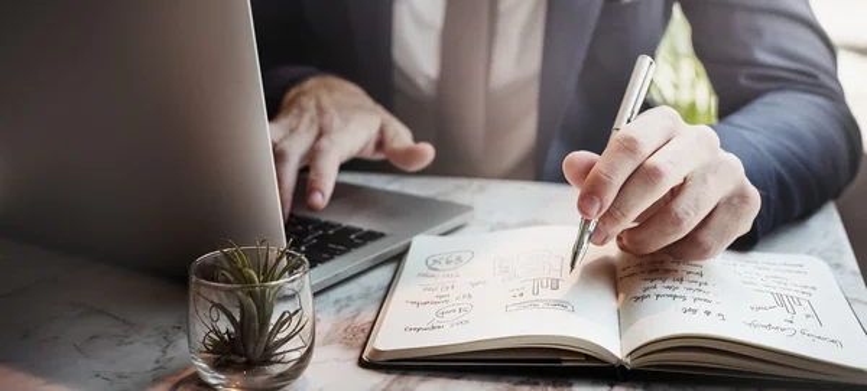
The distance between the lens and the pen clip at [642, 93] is 78 centimeters.
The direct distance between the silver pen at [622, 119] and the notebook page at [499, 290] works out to 13 centimeters.
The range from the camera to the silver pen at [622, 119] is 77 centimeters.
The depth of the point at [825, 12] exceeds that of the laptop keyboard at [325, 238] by 14 centimeters.
